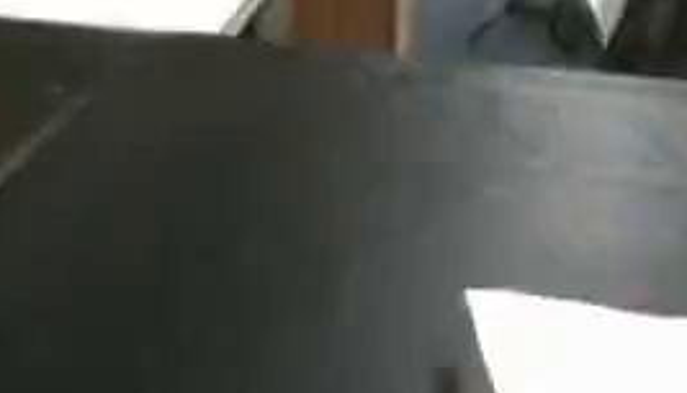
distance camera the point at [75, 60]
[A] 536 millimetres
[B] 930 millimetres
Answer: A
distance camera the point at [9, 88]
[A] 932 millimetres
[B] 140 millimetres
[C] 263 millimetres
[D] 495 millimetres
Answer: D
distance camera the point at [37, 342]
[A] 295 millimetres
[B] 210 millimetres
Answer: A
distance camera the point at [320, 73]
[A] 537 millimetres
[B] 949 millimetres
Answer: A
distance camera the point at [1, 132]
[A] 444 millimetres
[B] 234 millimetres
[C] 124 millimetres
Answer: A
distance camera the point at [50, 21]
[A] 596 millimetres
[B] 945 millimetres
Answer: A
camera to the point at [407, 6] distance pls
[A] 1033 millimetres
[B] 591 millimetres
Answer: A
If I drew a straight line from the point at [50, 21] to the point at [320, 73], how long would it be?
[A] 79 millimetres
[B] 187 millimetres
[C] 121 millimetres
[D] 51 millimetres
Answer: B
